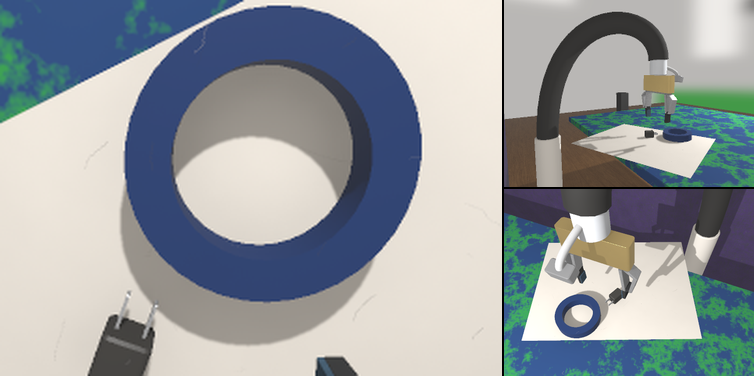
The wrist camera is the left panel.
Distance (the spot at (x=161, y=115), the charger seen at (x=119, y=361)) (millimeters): 103
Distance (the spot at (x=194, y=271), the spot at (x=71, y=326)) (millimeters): 72
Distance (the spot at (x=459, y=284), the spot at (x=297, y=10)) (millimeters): 140
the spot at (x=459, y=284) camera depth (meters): 0.239
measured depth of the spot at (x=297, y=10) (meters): 0.189
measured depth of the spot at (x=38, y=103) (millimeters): 205
